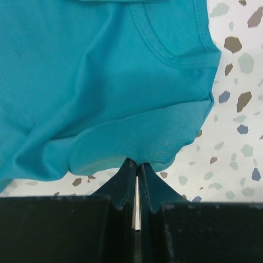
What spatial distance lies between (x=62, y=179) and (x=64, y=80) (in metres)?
0.12

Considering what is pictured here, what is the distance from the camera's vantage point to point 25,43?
8.36 inches

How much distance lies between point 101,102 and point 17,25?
4.18 inches

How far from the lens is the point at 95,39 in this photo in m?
0.21

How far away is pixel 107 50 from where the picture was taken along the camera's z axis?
0.702 feet

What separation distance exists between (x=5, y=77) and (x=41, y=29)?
61mm

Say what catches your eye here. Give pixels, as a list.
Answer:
- shirt (140,140)

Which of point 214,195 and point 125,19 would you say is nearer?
point 125,19

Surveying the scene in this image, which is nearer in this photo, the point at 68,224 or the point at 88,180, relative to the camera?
the point at 68,224

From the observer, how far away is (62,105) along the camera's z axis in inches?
8.82

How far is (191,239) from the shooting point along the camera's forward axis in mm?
29

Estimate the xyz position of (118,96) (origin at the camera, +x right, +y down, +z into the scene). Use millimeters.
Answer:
(-14, -36, 223)

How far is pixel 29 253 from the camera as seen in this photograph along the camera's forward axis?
0.096 ft

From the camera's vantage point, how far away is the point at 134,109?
228 mm

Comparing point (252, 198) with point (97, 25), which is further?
point (252, 198)

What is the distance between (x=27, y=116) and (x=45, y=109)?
0.83 inches

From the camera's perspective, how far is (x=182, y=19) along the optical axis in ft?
0.70

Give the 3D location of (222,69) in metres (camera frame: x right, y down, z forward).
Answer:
(0.102, -0.070, 0.239)
